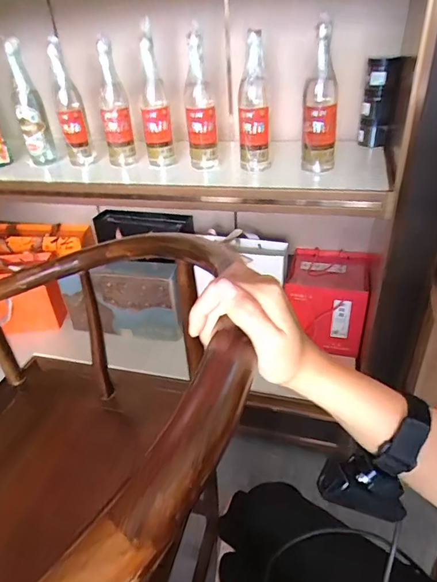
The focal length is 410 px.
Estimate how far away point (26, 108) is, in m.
0.95
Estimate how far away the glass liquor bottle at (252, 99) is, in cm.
85.5
